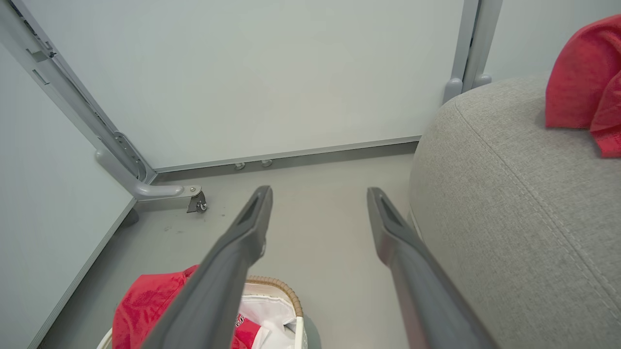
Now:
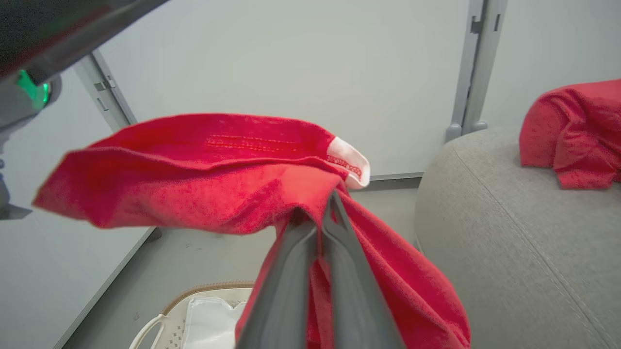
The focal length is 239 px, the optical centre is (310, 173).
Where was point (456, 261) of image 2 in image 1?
[459, 246]
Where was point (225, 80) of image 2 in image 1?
[183, 37]
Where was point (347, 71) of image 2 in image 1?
[328, 18]
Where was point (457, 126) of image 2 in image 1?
[457, 81]
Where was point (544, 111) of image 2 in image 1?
[586, 51]
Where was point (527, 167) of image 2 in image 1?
[554, 130]
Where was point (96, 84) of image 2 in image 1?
[34, 54]
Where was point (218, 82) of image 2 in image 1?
[174, 40]
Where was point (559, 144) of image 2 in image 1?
[605, 97]
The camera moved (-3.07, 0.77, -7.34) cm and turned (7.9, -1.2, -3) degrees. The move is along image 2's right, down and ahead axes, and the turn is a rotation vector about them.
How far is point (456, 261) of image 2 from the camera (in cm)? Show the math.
Match in image 1: (459, 246)
Lens distortion: small
Without the rotation = (459, 246) rotated by (-7.9, 1.2, 3) degrees = (470, 294)
Parallax in y = 294 - 261 = 33 px
Pixels from centre = 294 - 173 = 121 px
Depth = (focal length · move down - pixels from centre · move ahead) / parallax = (239 · 0.77 - 121 · (-7.34)) / 33 = (184.03 - (-888.14)) / 33 = 1072.17 / 33 = 32.5 cm
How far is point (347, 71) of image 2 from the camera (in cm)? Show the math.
Match in image 1: (328, 18)
Lens distortion: small
Without the rotation = (328, 18) rotated by (-7.9, 1.2, 3) degrees = (338, 62)
Parallax in x = 338 - 347 = -9 px, too small to triangulate
Estimated depth ≈ 62.2 cm
